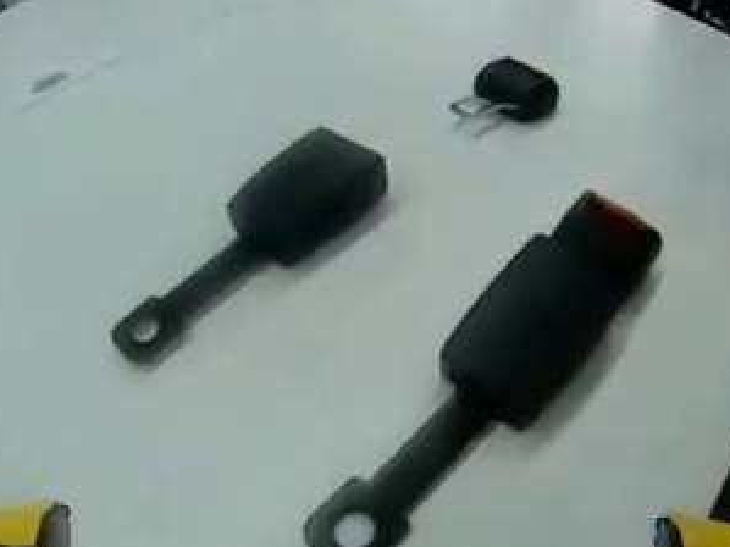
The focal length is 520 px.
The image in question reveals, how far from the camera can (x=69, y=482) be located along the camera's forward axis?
0.564 feet

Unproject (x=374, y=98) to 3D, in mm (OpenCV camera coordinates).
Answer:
(7, -120, 345)

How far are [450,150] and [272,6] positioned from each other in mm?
304

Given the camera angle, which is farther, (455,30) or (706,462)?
(455,30)

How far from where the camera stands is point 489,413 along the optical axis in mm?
190

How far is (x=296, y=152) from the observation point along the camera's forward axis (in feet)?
0.840

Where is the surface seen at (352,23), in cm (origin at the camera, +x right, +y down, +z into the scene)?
(-1.0, -23.1, 44.0)

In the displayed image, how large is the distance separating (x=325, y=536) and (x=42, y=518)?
105 mm

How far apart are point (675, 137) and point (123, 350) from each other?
0.379m

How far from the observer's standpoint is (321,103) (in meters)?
0.342

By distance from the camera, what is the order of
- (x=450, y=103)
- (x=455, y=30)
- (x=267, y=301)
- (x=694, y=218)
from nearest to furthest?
(x=267, y=301) → (x=694, y=218) → (x=450, y=103) → (x=455, y=30)

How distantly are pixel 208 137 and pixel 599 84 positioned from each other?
303mm

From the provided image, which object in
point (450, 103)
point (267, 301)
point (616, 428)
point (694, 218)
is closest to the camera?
point (616, 428)

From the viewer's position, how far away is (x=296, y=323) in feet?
0.736

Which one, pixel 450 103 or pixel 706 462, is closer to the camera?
pixel 706 462

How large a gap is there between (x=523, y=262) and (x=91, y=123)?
321 mm

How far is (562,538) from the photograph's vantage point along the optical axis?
16.0 cm

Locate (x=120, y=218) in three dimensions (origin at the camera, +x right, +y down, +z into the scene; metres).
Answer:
(-0.138, -0.031, 0.270)

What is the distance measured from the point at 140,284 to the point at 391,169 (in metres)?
0.152

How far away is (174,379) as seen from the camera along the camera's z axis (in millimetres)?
205

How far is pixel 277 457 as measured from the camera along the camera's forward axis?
184mm

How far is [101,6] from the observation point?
0.538 meters

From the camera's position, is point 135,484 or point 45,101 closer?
point 135,484
